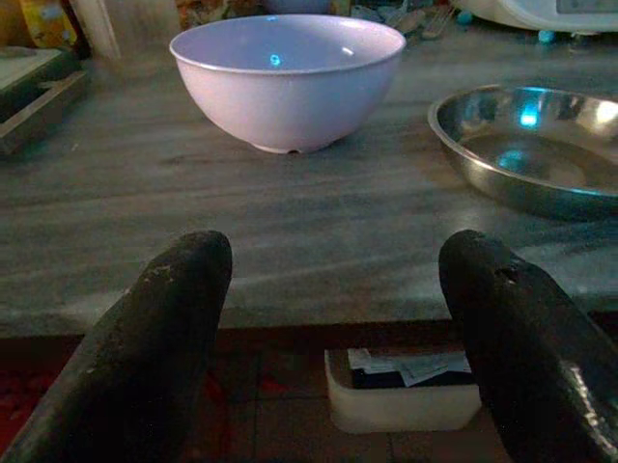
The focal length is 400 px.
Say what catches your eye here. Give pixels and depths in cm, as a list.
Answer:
- pink bowl (287,77): 20.3 cm

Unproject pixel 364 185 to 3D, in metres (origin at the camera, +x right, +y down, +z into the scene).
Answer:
(0.030, -0.026, 0.230)

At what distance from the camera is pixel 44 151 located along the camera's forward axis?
0.832 ft

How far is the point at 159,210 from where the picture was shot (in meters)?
0.211

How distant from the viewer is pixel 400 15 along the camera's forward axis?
519mm

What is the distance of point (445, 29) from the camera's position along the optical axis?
0.501m

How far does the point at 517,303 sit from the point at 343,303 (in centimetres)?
10.4

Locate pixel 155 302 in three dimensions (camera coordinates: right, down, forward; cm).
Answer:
(-2.7, 1.2, 6.6)

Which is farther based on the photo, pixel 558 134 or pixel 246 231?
pixel 558 134

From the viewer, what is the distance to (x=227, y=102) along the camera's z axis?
0.220m

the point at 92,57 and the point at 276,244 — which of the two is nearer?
the point at 276,244

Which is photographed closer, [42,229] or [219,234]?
[219,234]

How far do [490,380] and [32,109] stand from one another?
349 mm

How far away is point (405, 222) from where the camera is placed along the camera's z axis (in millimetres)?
207

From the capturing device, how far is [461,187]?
229 millimetres

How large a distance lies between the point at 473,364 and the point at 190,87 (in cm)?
21.0

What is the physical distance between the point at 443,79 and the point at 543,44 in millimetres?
204

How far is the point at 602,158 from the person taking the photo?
0.770 ft
